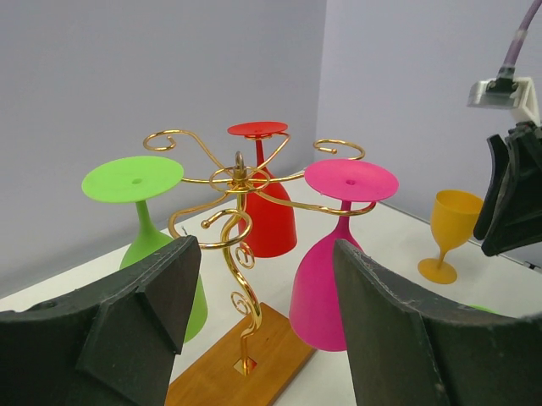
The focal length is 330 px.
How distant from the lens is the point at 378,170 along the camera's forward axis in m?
0.277

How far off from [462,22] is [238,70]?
49.3 centimetres

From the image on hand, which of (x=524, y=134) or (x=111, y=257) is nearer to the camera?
(x=524, y=134)

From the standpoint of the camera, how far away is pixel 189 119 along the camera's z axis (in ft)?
2.467

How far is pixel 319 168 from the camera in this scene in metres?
0.282

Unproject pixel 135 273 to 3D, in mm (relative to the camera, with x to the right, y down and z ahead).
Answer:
(-41, 20, 97)

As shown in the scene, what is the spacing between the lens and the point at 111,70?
601 millimetres

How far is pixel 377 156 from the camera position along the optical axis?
36.85 inches

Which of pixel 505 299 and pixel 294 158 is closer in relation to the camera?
pixel 505 299

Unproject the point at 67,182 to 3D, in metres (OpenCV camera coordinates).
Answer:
(-0.398, -0.046, 0.631)

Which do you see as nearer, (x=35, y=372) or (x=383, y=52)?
(x=35, y=372)

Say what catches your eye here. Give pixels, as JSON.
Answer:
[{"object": "orange glass", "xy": [454, 231]}]

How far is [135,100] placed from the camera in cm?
65.3

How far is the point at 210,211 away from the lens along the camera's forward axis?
0.863 m

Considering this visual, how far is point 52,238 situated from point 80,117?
9.81 inches

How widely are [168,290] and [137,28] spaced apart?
644mm

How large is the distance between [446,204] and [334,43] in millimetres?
560

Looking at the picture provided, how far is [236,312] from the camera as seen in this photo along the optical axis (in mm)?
578
